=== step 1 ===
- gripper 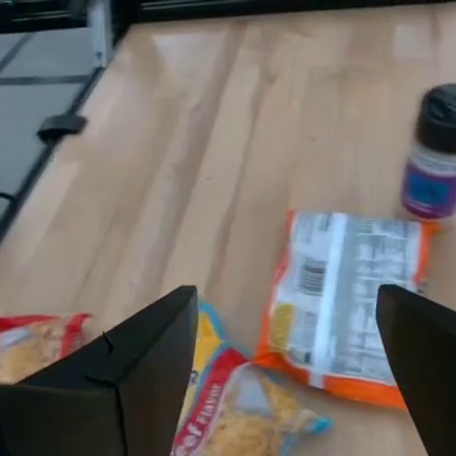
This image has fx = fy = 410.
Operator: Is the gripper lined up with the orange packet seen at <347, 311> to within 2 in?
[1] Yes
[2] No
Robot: 2
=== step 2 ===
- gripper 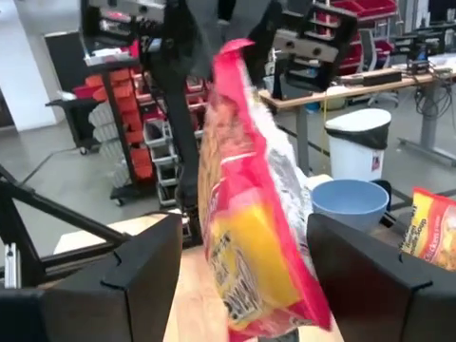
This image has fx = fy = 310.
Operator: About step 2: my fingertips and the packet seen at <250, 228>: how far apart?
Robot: 0.4 in
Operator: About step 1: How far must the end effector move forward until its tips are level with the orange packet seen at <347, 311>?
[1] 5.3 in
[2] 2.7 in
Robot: 1
